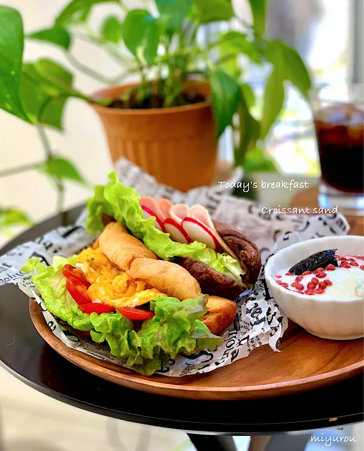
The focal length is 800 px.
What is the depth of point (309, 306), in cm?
55.0
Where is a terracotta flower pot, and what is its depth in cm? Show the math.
Pixel: (164, 139)
Endpoints: (93, 105), (215, 160)
Apparent size = √((215 − 93)² + (160 − 105)²) = 134 px
Physical size ≈ 14.2 cm
Depth = focal length × physical size ÷ apparent size = 800 × 14.2 ÷ 134 = 84.8 cm
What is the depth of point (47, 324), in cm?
57.5
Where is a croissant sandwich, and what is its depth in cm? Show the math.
Pixel: (132, 301)
Endpoints: (28, 261), (221, 337)
Apparent size = √((221 − 28)² + (337 − 261)²) = 207 px
Physical size ≈ 14.6 cm
Depth = focal length × physical size ÷ apparent size = 800 × 14.6 ÷ 207 = 56.4 cm
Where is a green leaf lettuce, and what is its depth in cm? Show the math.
Pixel: (119, 328)
Endpoints: (22, 268), (214, 348)
Apparent size = √((214 − 22)² + (348 − 268)²) = 208 px
Physical size ≈ 14.1 cm
Depth = focal length × physical size ÷ apparent size = 800 × 14.1 ÷ 208 = 54.2 cm
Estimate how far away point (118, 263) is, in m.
0.592
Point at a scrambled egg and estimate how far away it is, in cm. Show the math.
Pixel: (112, 281)
Endpoints: (77, 259), (146, 302)
Apparent size = √((146 − 77)² + (302 − 259)²) = 81 px
Physical size ≈ 5.9 cm
Depth = focal length × physical size ÷ apparent size = 800 × 5.9 ÷ 81 = 58.3 cm
